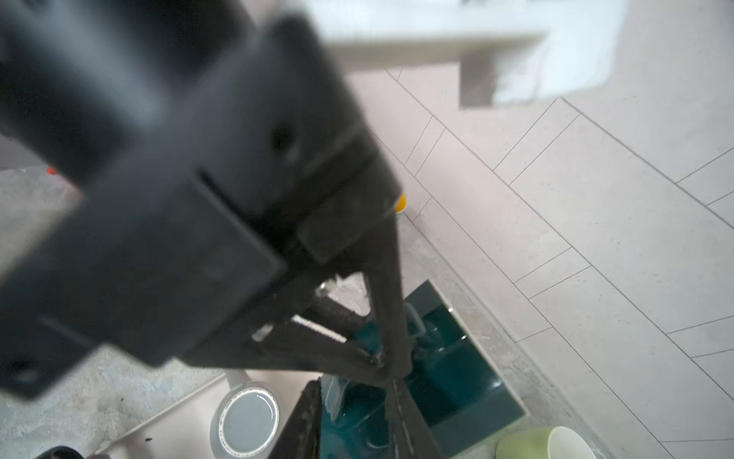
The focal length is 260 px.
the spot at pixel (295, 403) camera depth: 34.6 cm
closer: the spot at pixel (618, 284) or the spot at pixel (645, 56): The spot at pixel (645, 56)
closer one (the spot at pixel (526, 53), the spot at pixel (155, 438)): The spot at pixel (526, 53)
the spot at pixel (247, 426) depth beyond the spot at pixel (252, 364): 15.9 cm
